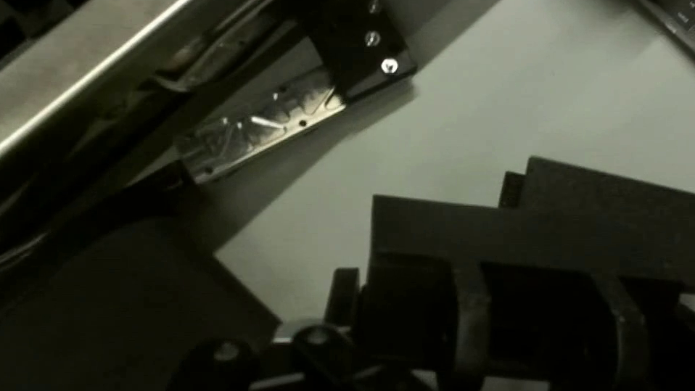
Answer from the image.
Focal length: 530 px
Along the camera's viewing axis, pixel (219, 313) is 0.178 meters out.
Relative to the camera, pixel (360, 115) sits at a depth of 0.210 meters.
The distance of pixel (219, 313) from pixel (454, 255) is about 0.089 meters.
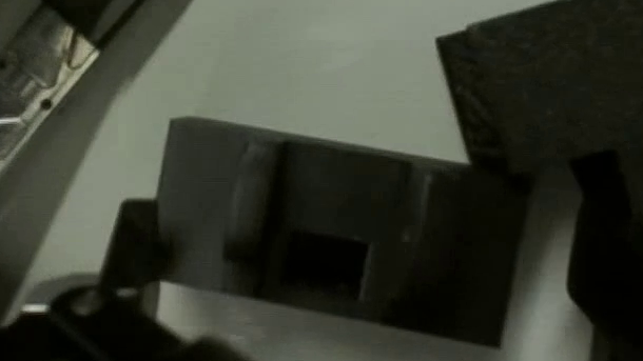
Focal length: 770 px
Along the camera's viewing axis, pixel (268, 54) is 0.191 meters out.
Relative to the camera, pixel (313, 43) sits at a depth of 0.191 meters.
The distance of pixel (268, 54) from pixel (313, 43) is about 0.011 meters.
